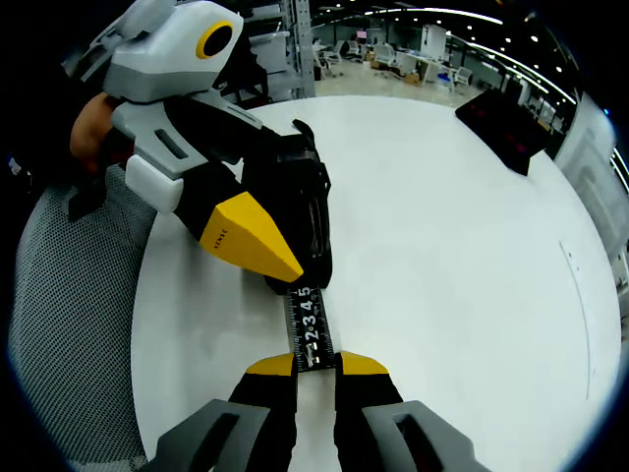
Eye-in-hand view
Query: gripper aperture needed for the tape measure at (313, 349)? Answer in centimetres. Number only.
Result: 2.2
